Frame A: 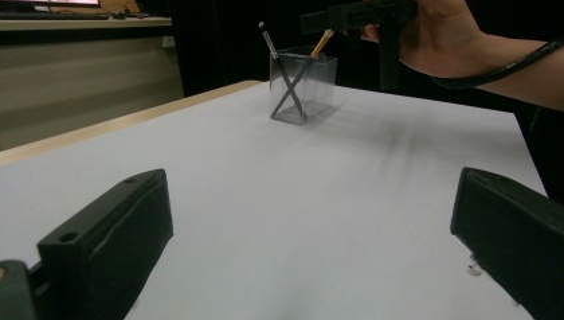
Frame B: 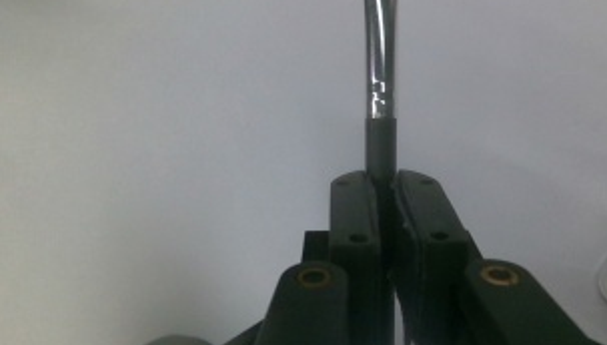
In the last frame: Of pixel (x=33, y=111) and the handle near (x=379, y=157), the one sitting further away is pixel (x=33, y=111).
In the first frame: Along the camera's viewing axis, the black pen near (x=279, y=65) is 423 mm out.
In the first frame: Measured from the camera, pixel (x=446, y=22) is 321 mm away.
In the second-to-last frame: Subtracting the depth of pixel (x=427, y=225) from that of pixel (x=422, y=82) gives 580 mm.
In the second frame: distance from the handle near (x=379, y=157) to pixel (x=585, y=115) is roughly 114 mm
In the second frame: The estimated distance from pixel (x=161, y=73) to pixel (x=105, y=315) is 118 mm.
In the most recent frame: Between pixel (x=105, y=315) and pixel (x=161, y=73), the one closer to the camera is pixel (x=105, y=315).
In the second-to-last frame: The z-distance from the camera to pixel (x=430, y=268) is 211 mm.
